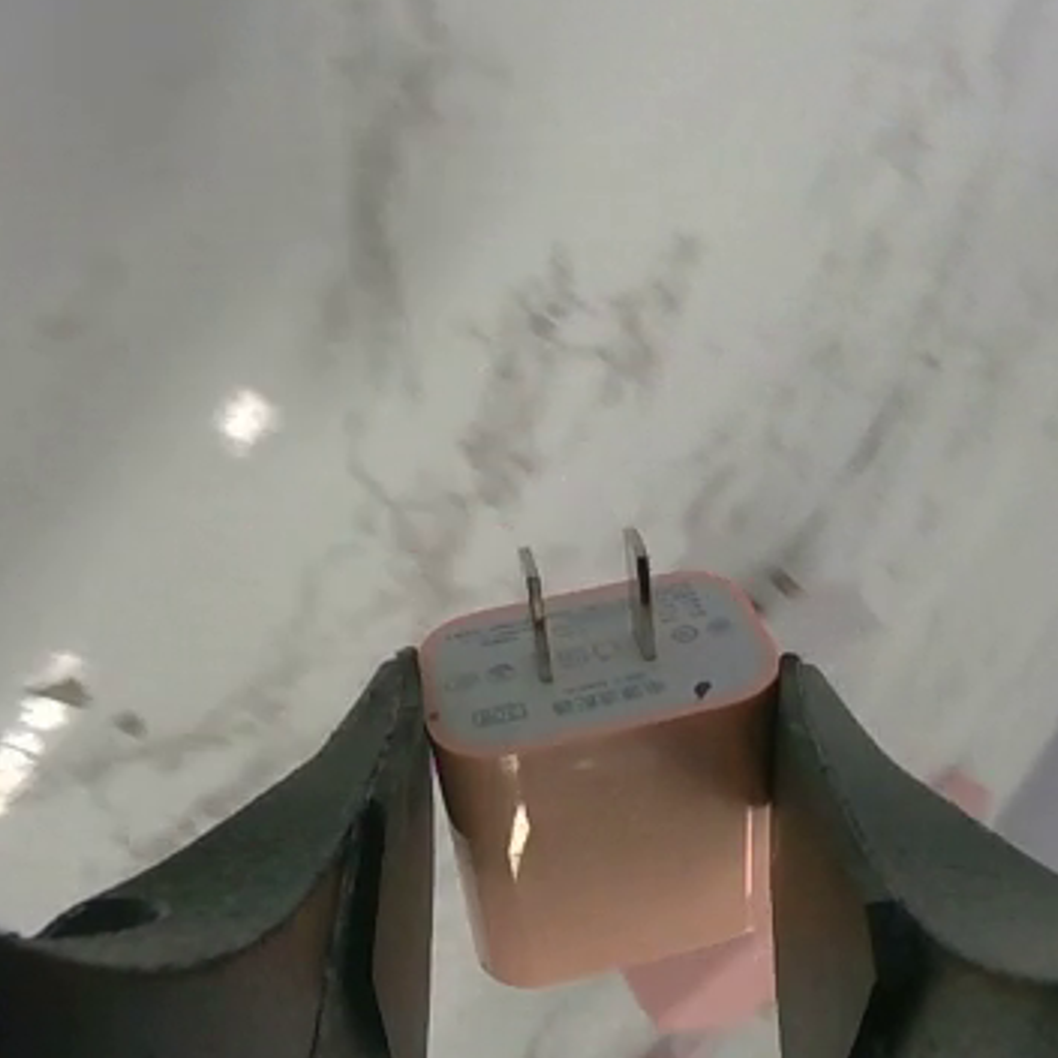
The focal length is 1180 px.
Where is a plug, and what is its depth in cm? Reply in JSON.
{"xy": [599, 716], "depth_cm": 13.0}
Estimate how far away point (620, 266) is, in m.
0.302
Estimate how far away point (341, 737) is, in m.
0.111
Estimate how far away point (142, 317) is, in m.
0.219
